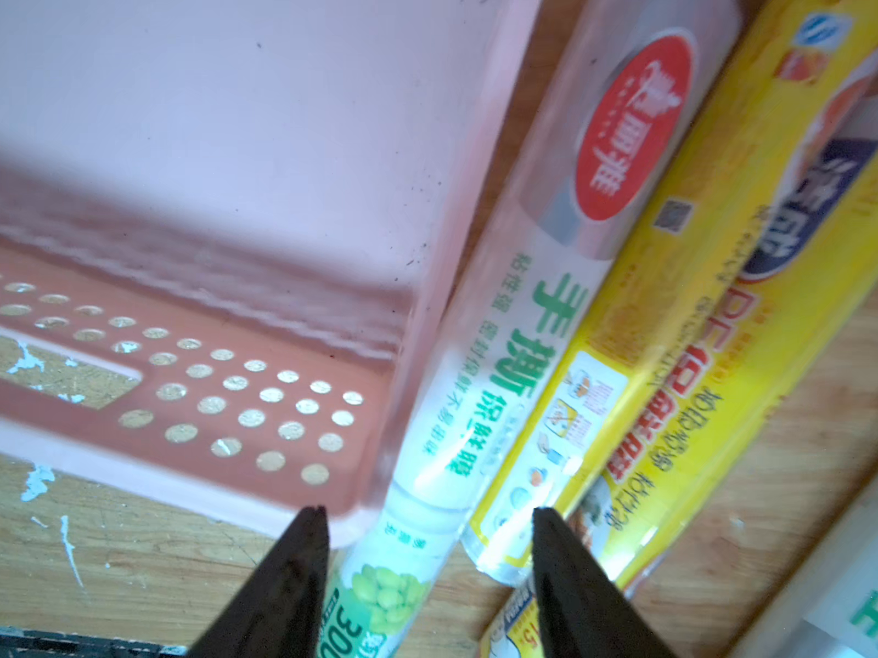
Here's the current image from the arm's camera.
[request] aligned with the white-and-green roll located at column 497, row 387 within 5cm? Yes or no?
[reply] Yes.
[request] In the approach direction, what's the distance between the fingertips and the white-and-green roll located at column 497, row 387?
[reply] 1.8in.
